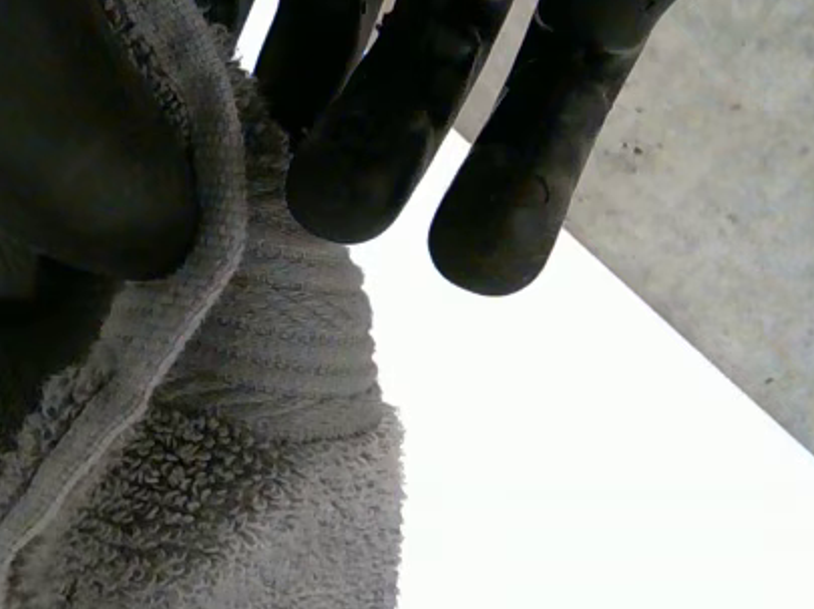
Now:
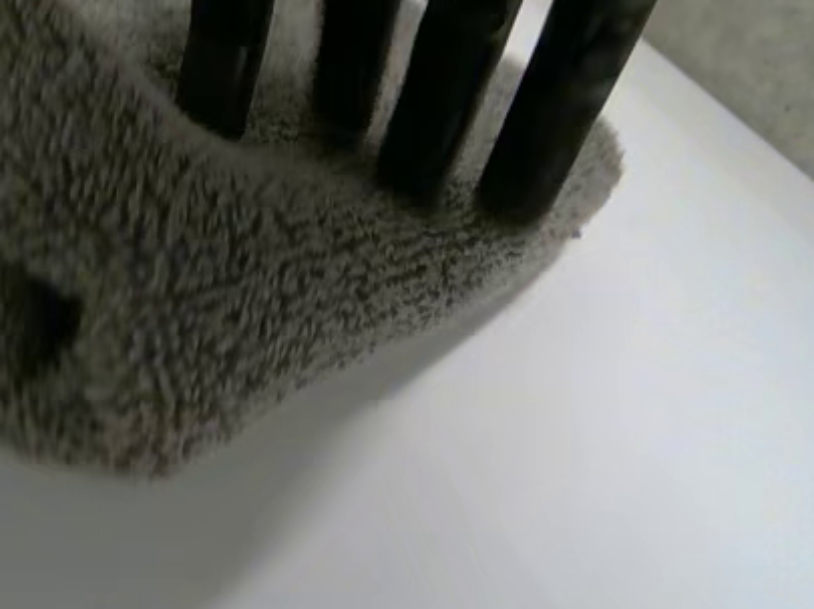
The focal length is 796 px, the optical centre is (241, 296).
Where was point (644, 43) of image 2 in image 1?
[457, 135]
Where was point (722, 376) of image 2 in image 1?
[518, 473]
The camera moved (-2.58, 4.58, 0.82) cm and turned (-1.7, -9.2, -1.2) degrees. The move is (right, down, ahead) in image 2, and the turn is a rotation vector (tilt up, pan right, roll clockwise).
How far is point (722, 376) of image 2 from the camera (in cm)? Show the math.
Same point in image 1: (518, 473)
Lens distortion: small
With the camera's turn undone = (518, 473) rotated by (1.7, 9.2, 1.2) degrees = (665, 468)
Disparity in y = 468 - 376 = 92 px
Pixels from centre = 468 - 296 = 172 px
Depth = (focal length * move down - pixels from centre * move ahead) / disparity = (796 * 4.58 - 172 * 0.82) / 92 = (3645.68 - 141.04) / 92 = 3504.64 / 92 = 38.1 cm
